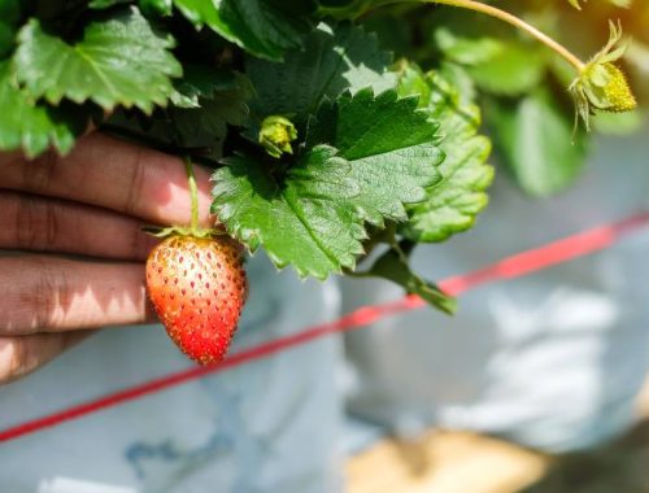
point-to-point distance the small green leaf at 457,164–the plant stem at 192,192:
71 mm.
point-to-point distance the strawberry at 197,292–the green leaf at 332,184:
42 mm.
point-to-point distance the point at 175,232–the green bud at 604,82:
107 mm.
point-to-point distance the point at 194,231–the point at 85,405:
87 mm.
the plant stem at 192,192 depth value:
356 mm.
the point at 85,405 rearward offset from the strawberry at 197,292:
65 mm.
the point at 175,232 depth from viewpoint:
362 mm.
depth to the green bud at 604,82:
334 mm.
